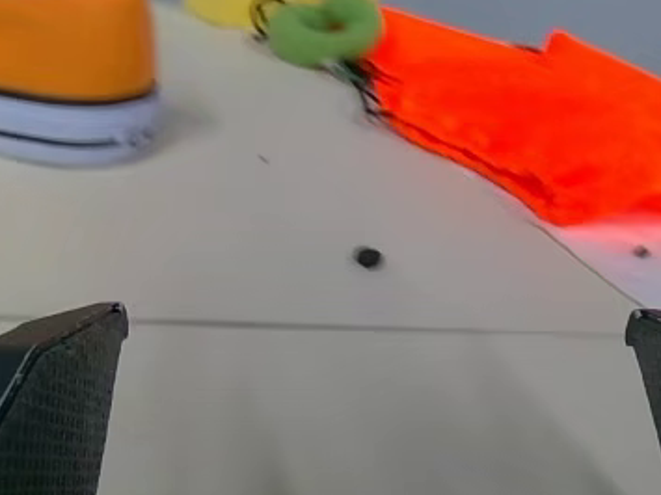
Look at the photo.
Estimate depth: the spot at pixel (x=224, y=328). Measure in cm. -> Depth: 21 cm.
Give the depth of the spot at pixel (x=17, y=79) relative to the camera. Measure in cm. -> Roughly 28 cm.
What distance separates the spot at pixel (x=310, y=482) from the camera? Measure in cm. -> Depth: 16 cm.
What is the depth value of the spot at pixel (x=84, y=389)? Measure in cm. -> That's 8 cm.
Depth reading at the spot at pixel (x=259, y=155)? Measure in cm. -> 35 cm.
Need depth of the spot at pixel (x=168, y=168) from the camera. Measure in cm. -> Approximately 31 cm.
